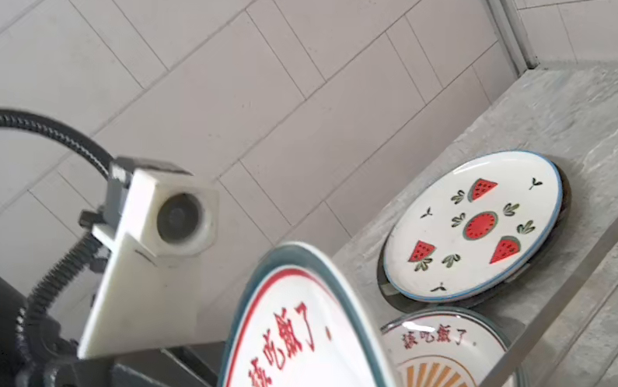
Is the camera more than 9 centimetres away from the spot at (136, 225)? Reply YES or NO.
YES
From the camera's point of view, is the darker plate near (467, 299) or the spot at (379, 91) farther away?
spot at (379, 91)
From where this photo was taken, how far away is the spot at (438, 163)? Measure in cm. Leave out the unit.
73.2
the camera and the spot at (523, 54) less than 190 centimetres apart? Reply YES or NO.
YES
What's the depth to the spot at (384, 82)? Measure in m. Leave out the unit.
0.782
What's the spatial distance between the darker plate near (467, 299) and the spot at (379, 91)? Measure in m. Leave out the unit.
0.390
